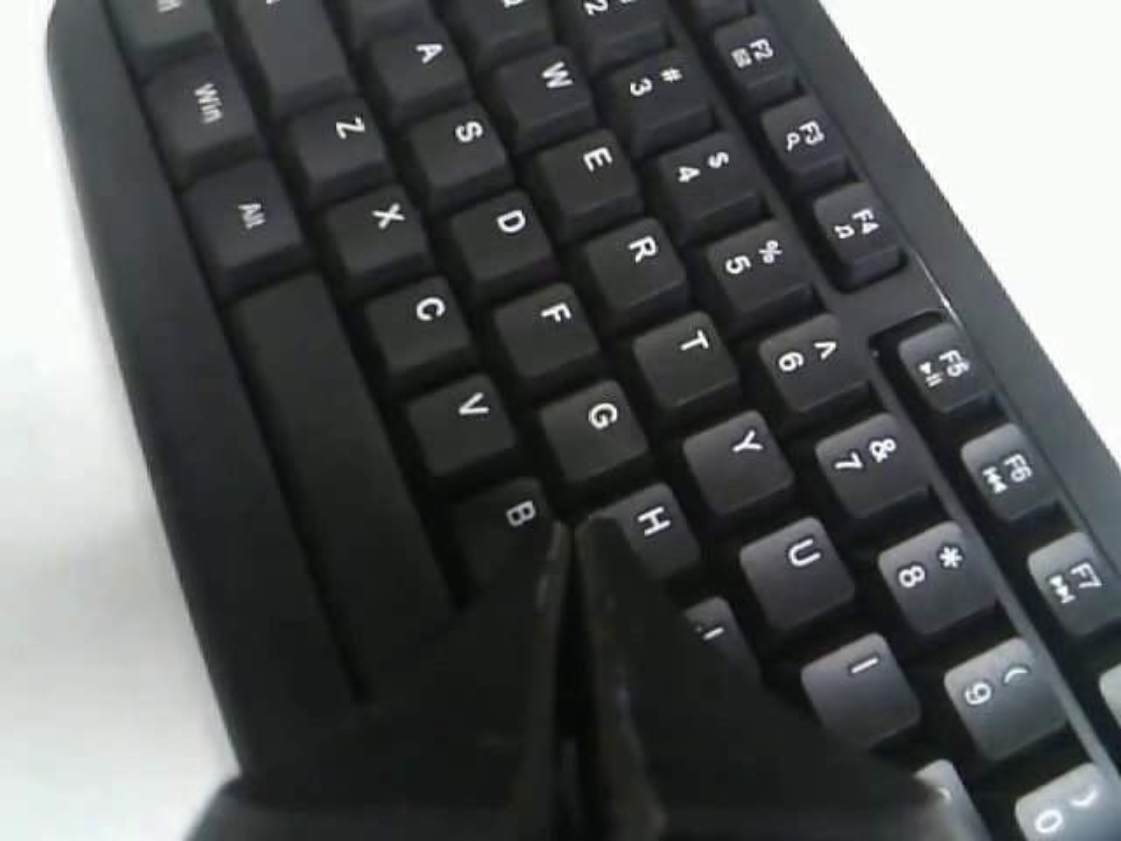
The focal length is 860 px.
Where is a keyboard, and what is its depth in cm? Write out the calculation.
Pixel: (461, 272)
Edge pixels: (135, 420), (1085, 420)
Span in the image = 1085 - 135 = 950 px
Physical span ≈ 15.7 cm
Distance = focal length · physical span / span in the image = 860 · 15.7 / 950 = 14.2 cm
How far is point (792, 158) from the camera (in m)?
0.15
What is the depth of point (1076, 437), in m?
0.14
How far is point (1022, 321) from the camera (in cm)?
14.8
